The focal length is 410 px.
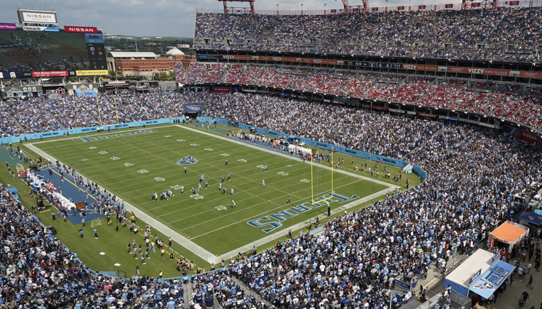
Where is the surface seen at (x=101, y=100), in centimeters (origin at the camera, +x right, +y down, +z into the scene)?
(-2998, -963, 8169)

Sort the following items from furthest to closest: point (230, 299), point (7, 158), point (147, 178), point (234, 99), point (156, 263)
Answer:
point (234, 99), point (7, 158), point (147, 178), point (156, 263), point (230, 299)

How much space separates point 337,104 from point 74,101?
46.4 m

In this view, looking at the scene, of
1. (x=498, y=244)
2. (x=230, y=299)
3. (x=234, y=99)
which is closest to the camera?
(x=230, y=299)

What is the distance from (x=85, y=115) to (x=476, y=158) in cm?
6299

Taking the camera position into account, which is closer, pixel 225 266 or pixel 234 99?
pixel 225 266

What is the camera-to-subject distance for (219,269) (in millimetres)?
25988

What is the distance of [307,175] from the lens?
4484cm

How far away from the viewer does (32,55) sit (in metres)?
79.6

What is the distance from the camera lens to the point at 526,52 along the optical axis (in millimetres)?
48203

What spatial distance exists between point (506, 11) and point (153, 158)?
177 feet

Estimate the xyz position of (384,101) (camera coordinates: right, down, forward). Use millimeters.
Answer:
(17105, -7993, 60242)

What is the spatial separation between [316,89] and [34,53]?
1923 inches

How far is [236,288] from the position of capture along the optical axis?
70.1 ft

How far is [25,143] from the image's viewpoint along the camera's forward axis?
207 ft

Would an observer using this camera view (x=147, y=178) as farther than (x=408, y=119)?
No

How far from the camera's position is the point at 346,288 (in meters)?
20.4

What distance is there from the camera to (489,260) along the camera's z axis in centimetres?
2025

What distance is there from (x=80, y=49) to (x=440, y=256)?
7918cm

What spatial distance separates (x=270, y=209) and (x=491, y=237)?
61.4 ft

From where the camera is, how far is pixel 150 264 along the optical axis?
28552 millimetres

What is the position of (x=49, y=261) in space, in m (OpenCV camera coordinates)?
(-12.65, 6.27, 26.46)

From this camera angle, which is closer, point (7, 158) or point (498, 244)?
point (498, 244)
